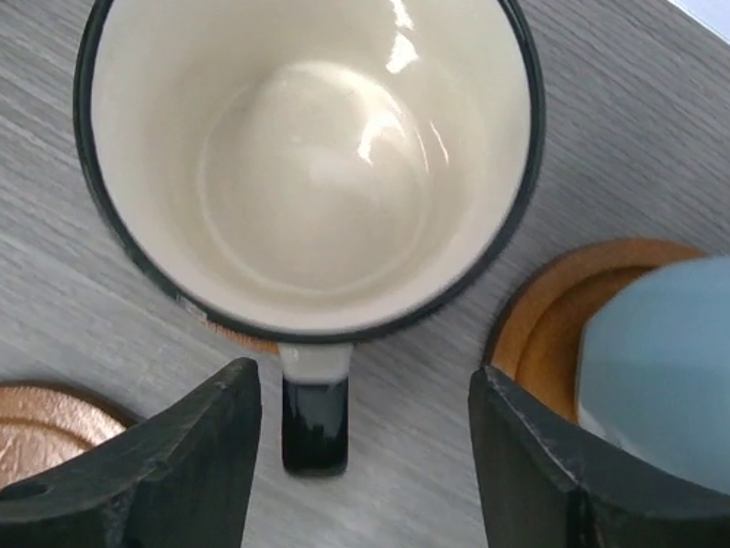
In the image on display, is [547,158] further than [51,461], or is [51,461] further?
[547,158]

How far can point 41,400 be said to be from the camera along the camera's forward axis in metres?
0.202

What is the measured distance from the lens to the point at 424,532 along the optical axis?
0.224 meters

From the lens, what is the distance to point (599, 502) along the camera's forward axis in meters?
0.067

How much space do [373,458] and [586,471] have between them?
14.9 centimetres

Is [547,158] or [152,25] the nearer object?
[152,25]

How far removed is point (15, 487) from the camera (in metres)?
0.078

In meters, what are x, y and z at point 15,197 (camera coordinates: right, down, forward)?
(-0.117, -0.025, 0.213)

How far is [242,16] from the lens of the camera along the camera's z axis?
0.129 metres

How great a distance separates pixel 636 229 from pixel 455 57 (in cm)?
13.7

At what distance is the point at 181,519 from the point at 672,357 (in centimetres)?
11.5

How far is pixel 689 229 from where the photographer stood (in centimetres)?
23.6

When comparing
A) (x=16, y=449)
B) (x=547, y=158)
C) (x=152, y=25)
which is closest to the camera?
(x=152, y=25)

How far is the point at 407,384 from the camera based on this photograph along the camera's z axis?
22.4cm

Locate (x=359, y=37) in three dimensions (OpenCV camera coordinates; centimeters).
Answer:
(-0.1, -5.0, 13.4)

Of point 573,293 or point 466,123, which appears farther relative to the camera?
point 573,293

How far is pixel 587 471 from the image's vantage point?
3.20 inches

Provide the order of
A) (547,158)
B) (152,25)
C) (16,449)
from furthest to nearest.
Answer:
(547,158), (16,449), (152,25)

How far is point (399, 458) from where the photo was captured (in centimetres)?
22.3

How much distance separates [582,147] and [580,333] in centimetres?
7.0

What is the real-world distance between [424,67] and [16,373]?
170mm

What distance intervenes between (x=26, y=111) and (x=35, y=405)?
98 millimetres

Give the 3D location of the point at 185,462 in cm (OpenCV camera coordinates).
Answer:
(-2.6, 2.8, 9.1)
